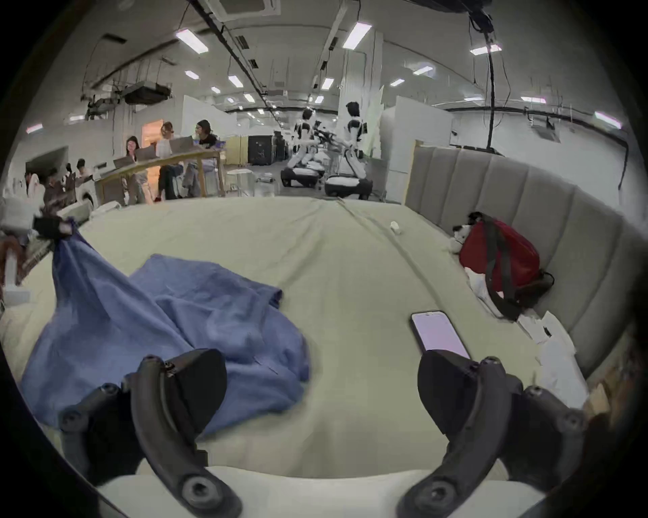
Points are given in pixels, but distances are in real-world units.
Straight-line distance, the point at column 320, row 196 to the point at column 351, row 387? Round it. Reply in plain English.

Around 2.94 m.

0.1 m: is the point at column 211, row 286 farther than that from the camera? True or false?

True.

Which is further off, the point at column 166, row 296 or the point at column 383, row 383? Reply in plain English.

The point at column 166, row 296 lies farther out.

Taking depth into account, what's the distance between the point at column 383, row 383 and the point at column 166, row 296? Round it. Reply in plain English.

Around 0.34 m.

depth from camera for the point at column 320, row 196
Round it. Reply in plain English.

2.90 m, roughly.

